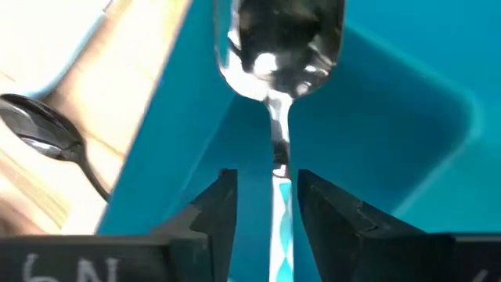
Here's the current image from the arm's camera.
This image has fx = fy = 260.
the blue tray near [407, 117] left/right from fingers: Right: 65 mm.
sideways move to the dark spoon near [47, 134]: Left: 132 mm.
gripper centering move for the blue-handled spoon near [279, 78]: Right: 0 mm / up: 45 mm.
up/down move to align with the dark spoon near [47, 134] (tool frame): Up: 6 mm.
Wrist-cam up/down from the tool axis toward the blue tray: Up.
